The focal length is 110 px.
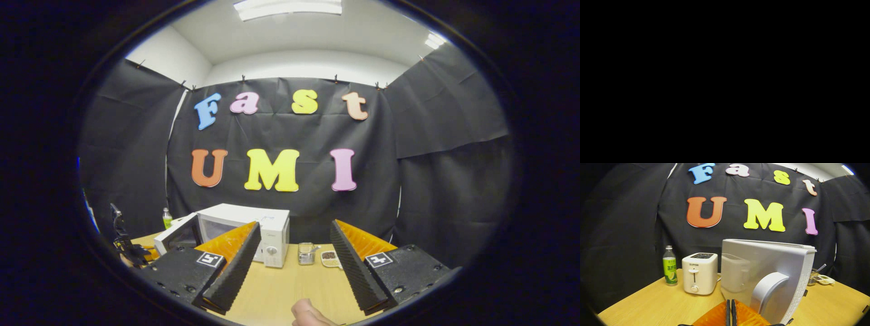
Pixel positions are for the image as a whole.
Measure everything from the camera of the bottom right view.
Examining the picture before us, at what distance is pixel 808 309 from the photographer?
21.4 centimetres

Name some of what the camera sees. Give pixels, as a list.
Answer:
- microwave door (768, 265)

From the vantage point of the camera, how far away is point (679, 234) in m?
0.745

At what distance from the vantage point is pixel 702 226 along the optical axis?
0.761 meters

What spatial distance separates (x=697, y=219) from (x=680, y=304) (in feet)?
2.134

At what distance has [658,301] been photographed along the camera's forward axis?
27.0cm

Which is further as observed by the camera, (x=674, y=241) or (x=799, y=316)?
(x=674, y=241)

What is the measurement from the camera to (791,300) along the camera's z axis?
0.095 m

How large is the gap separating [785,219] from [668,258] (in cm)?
87.1

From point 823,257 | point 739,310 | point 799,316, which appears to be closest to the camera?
point 739,310

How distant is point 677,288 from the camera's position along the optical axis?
39.4 cm

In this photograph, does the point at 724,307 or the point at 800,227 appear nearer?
the point at 724,307

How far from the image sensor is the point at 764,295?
103mm

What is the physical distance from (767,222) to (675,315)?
0.846 m

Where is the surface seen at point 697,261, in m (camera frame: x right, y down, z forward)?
(-0.099, 0.067, 0.357)

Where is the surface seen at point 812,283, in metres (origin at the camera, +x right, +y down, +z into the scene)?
(0.482, 0.235, 0.393)

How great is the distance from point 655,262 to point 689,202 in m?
0.599

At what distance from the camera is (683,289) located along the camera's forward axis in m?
0.395
